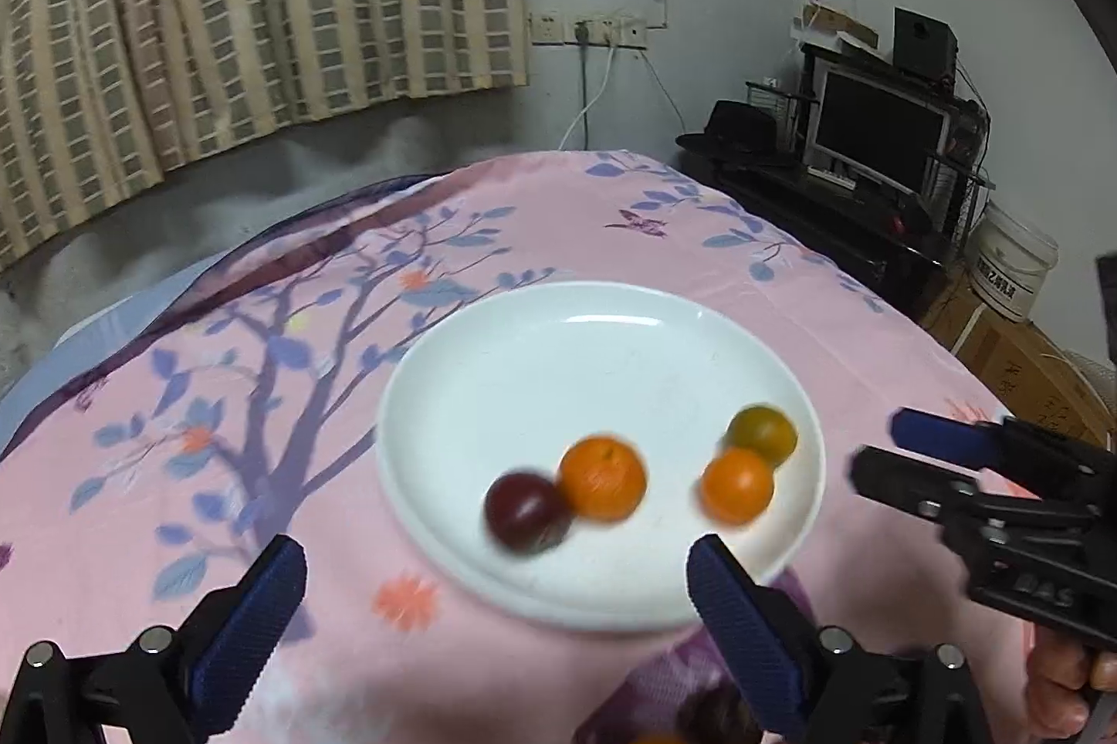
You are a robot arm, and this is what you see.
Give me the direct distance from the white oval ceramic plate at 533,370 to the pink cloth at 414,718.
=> They're about 0.225 m apart.
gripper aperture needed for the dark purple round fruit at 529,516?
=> That'd be about 0.035 m.
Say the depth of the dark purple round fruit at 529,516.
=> It's roughly 0.202 m from the lens.
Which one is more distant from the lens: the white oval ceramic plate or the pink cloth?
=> That's the white oval ceramic plate.
